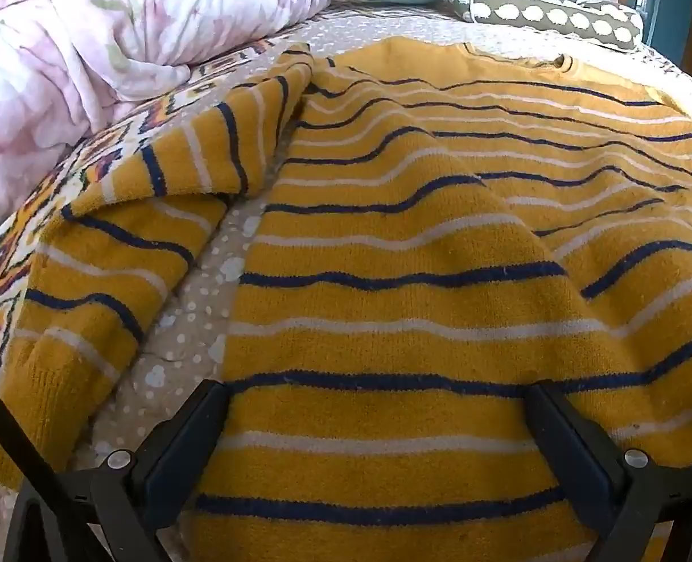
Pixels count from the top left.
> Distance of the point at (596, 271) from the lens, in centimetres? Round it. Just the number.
11
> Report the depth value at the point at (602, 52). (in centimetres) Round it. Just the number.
39
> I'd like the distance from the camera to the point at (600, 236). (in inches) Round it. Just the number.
5
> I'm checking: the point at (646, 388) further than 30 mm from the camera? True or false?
true
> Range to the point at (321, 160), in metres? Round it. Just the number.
0.18
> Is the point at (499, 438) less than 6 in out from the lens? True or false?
true
